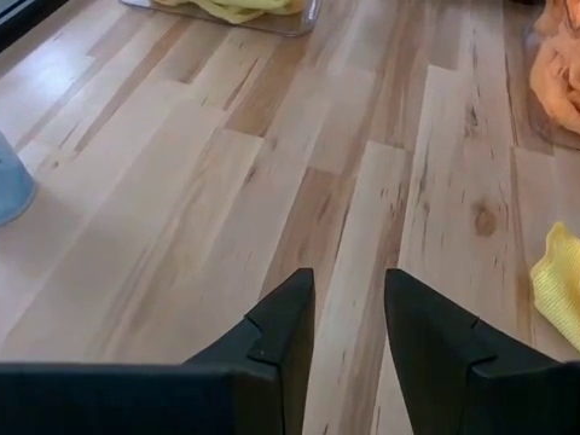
Work out how far pixel (555, 179) is from the camera's viewpoint.
33.8 centimetres
Camera-to-pixel (232, 317) range?
25.6 centimetres
Please tell me the depth of pixel (284, 361) as seen from the camera.
6.2 centimetres
Please determine how far apart pixel (295, 173) and pixel (122, 322) are.
16.8 centimetres
In this picture, how far from the camera is pixel (227, 284)?
26.9 centimetres
camera to pixel (261, 186) distance pls
31.9 centimetres
What's nearer the camera in this picture, pixel (122, 322) or pixel (295, 173)?
Pixel (122, 322)
